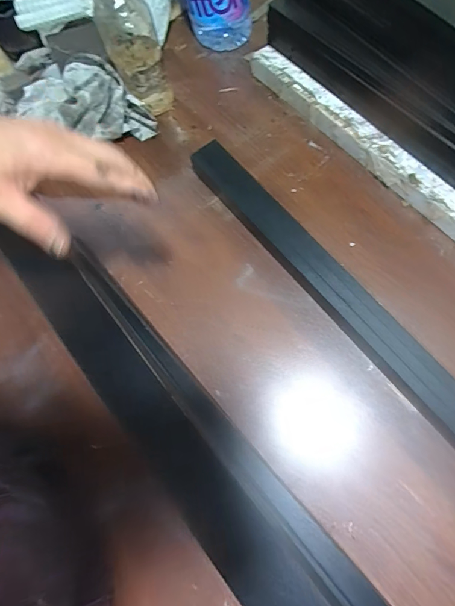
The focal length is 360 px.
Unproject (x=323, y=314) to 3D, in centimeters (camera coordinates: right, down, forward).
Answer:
(13.3, 1.5, 46.2)

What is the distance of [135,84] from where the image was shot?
1.831ft

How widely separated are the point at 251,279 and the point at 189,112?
0.324 metres

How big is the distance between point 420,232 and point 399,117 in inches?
6.29

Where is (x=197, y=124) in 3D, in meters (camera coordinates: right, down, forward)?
(-0.039, -0.287, 0.586)

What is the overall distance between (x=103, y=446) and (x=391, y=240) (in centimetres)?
45.9

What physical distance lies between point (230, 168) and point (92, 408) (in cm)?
36.3

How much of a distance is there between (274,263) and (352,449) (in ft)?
0.846

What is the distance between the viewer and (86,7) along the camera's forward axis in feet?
2.006

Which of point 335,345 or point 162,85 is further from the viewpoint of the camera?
point 162,85

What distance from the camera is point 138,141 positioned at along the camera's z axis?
0.601 metres

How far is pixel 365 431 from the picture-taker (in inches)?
16.24

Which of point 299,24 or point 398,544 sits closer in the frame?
point 398,544

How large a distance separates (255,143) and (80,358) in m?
0.399

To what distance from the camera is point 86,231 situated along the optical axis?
0.560 m

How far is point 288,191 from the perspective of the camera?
527 mm

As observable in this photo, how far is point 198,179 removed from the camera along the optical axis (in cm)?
56.0

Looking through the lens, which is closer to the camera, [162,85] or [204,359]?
[204,359]

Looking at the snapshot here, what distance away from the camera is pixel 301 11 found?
1.587 feet

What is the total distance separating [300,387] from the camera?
0.440 m

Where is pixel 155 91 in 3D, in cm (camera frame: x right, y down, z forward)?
(-10.1, -32.3, 56.4)

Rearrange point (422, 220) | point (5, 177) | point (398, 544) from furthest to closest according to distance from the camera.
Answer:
point (422, 220)
point (398, 544)
point (5, 177)

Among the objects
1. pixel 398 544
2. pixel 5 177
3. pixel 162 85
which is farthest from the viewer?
pixel 162 85
